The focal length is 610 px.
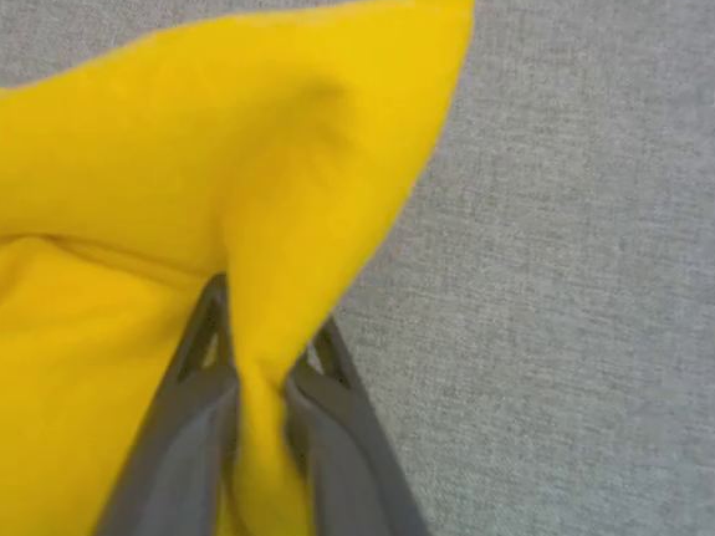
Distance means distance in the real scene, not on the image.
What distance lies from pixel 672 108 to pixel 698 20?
0.097 ft

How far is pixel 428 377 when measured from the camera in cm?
14.7

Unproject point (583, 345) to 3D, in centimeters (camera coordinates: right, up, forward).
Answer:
(5.0, -1.7, 15.1)

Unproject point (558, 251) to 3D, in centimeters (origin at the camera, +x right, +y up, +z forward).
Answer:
(4.6, 0.4, 15.6)

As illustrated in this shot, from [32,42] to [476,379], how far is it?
154 millimetres

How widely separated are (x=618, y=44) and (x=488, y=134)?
1.75 inches

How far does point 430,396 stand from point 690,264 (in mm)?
67

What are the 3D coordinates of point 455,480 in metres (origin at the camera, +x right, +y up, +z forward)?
(0.021, -0.046, 0.143)

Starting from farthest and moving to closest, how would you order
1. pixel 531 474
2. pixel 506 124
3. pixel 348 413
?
1. pixel 506 124
2. pixel 531 474
3. pixel 348 413

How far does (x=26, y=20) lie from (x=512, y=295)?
15.8 centimetres

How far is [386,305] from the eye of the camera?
151 mm

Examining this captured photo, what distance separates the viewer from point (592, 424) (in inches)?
5.79

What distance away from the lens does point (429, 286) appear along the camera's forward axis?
15.2cm

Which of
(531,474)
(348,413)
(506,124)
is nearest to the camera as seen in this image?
(348,413)

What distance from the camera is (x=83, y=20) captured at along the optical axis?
168 millimetres

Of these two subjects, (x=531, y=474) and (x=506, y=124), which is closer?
(x=531, y=474)

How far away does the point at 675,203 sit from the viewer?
0.16 m

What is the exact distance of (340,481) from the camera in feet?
0.22

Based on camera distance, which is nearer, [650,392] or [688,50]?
[650,392]

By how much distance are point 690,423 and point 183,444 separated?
0.398ft

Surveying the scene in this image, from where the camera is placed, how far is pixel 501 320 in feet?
0.50

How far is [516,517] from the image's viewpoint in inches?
5.58
